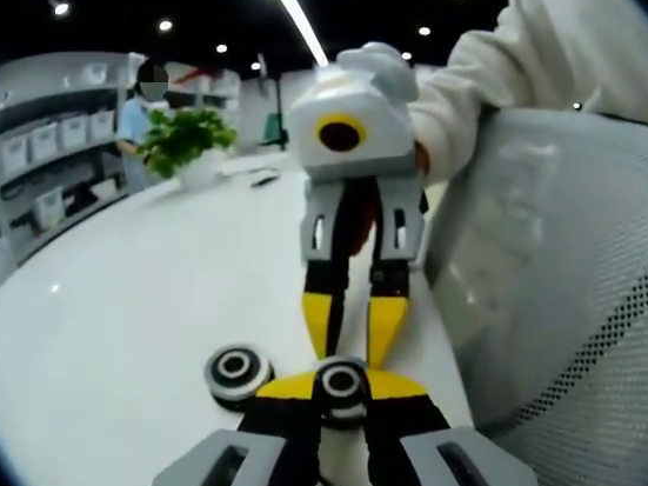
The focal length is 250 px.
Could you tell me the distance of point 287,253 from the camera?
0.958ft

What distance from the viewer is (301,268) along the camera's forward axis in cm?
26.0

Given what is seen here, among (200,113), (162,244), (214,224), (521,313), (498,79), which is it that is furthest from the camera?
(200,113)

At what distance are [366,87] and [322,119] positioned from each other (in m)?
0.029

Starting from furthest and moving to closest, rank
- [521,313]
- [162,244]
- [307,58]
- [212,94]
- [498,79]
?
[307,58], [212,94], [162,244], [498,79], [521,313]

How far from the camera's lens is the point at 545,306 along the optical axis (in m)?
0.111

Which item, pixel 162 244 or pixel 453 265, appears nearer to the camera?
pixel 453 265

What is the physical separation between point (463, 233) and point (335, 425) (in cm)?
22.1

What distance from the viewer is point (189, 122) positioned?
64.8cm

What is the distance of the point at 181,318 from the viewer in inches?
7.56

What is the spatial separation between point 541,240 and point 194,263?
0.357m

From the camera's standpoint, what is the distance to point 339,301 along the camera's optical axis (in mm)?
157

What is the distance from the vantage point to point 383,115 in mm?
119

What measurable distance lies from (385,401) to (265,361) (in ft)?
0.268

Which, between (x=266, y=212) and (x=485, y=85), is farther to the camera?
(x=266, y=212)

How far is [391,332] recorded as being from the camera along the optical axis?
0.130 m

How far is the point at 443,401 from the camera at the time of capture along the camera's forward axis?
11.2cm

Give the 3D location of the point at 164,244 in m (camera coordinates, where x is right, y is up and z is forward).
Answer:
(-0.264, 0.001, 0.352)

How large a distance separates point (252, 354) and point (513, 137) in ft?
0.940

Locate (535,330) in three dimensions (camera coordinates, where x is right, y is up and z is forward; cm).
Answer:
(13.9, -5.6, 11.3)

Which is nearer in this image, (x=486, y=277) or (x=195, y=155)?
(x=486, y=277)

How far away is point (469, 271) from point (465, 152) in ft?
0.403

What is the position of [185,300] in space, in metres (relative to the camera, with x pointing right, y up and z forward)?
(-0.138, -0.055, 0.216)
